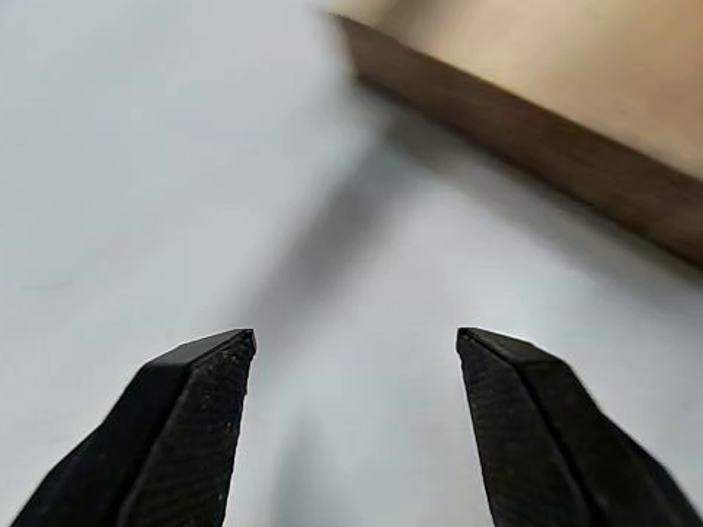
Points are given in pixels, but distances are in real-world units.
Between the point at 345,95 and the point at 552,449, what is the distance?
0.496 ft

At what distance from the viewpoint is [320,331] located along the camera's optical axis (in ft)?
0.414

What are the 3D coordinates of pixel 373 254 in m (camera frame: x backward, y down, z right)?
(-0.136, -0.003, 0.007)

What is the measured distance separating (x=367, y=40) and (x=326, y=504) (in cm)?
15.3

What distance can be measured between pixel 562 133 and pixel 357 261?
65 millimetres

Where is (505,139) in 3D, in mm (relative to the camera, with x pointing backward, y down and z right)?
(-138, -37, 46)

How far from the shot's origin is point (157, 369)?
0.070m

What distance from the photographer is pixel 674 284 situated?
0.106 metres

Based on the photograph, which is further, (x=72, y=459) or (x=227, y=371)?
(x=227, y=371)

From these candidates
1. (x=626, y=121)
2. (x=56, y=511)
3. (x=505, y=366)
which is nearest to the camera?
(x=56, y=511)

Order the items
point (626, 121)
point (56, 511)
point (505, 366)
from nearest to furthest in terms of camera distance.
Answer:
point (56, 511) → point (505, 366) → point (626, 121)

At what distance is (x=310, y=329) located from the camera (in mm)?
127

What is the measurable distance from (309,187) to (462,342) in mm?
82

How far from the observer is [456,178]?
0.463 feet

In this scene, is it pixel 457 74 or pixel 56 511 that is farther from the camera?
pixel 457 74

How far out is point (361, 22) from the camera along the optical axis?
16.9cm

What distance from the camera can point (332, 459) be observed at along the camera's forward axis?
103 millimetres

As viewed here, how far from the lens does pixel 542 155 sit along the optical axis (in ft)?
0.429

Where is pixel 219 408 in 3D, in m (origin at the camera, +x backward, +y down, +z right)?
(-0.078, 0.027, -0.024)

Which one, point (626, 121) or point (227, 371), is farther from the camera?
point (626, 121)

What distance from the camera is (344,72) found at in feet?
0.602

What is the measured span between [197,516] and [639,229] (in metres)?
0.122
